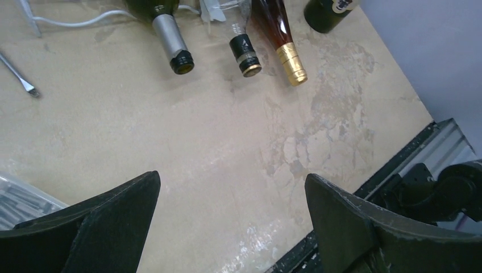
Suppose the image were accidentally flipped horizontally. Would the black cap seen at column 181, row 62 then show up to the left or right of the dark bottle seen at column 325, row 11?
right
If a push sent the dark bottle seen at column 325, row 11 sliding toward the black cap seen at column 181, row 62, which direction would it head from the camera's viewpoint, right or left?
left
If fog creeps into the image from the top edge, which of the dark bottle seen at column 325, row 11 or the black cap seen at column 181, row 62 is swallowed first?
the dark bottle
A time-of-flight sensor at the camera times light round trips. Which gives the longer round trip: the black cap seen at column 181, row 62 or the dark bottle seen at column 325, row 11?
the dark bottle
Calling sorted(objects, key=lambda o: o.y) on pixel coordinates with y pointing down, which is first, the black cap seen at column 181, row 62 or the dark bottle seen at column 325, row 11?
the dark bottle
